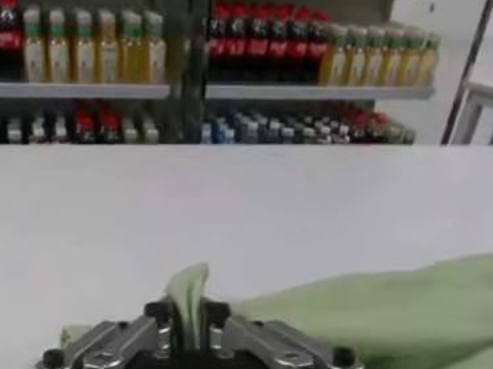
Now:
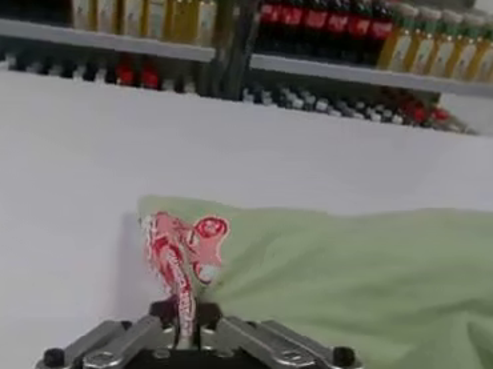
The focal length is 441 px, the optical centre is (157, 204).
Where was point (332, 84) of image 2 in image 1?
[280, 104]
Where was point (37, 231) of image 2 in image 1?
[103, 316]
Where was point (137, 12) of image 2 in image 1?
[90, 59]
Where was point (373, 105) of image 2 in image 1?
[320, 118]
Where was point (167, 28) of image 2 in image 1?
[120, 71]
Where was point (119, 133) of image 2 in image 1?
[133, 197]
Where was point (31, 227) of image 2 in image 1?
[95, 312]
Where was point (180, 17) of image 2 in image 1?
[132, 60]
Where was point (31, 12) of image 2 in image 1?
out of view
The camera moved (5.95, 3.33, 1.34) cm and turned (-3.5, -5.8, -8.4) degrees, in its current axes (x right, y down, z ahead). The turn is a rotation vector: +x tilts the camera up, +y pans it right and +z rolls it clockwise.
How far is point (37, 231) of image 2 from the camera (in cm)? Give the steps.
In image 1: (103, 316)
Lens distortion: small
Without the rotation = (103, 316) rotated by (3.5, 5.8, 8.4) degrees = (135, 281)
Disparity in x = 135 − 37 = 98 px
Pixels from centre = 135 − 157 = -22 px
Depth = (focal length × move right − pixels from centre × move ahead) ÷ disparity = (441 × 5.95 − (-22) × 1.34) ÷ 98 = (2623.95 − (-29.48)) ÷ 98 = 2653.43 ÷ 98 = 27.1 cm
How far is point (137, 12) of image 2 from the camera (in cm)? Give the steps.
In image 1: (90, 59)
Lens distortion: small
Without the rotation = (90, 59) rotated by (3.5, 5.8, 8.4) degrees = (158, 25)
Disparity in x = 158 − 137 = 21 px
Pixels from centre = 158 − 157 = 1 px
Depth = (focal length × move right − pixels from centre × move ahead) ÷ disparity = (441 × 5.95 − 1 × 1.34) ÷ 21 = (2623.95 − 1.34) ÷ 21 = 2622.61 ÷ 21 = 124.9 cm
